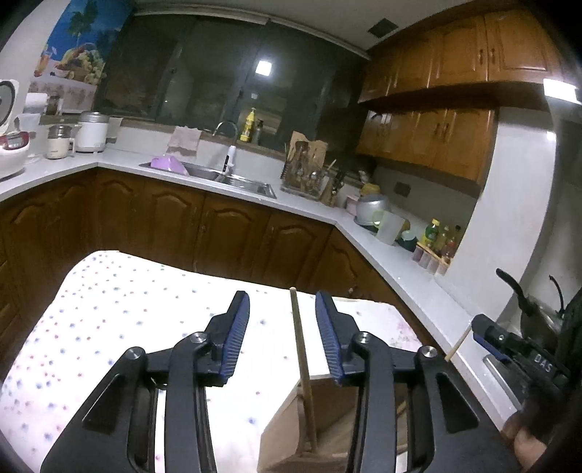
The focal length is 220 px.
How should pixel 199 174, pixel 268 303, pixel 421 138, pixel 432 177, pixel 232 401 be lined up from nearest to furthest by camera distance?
pixel 232 401, pixel 268 303, pixel 421 138, pixel 432 177, pixel 199 174

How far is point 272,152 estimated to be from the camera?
1.549 m

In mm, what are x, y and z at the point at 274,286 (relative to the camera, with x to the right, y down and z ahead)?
(-35, 286, 1355)

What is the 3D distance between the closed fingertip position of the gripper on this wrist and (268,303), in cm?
33.3

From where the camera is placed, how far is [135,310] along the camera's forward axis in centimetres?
31.0

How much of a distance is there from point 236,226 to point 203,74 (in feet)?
4.430

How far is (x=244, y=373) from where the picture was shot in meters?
0.287

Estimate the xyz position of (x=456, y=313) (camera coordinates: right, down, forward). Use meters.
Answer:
(0.609, 0.256, 0.566)

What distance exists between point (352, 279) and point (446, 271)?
0.433 meters

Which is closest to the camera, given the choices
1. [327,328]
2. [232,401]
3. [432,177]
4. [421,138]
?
[327,328]

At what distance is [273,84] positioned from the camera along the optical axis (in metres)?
1.503

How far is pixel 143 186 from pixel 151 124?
2.364 ft

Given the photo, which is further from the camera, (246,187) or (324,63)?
(324,63)

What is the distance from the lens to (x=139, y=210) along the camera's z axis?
1.049 metres

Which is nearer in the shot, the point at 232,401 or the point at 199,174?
the point at 232,401

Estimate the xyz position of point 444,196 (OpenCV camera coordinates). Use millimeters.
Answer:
(986, -255, 1067)

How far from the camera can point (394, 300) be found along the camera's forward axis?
652mm

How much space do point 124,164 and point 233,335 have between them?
1316mm

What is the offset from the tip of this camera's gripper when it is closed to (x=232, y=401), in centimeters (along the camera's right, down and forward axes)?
(-6.3, 17.9, 10.4)

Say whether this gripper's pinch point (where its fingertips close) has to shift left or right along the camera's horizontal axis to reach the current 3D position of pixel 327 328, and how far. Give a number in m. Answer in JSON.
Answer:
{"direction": "right", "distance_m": 0.021}

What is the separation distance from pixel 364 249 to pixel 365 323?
469 mm

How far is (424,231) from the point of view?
46.51 inches

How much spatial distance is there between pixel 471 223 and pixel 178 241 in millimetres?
1433

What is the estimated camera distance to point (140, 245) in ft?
3.703

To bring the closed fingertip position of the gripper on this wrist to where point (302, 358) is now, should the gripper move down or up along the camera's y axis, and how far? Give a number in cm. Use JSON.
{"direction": "down", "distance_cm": 5.1}

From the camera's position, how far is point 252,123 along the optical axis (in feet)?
4.795

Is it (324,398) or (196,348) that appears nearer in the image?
(196,348)
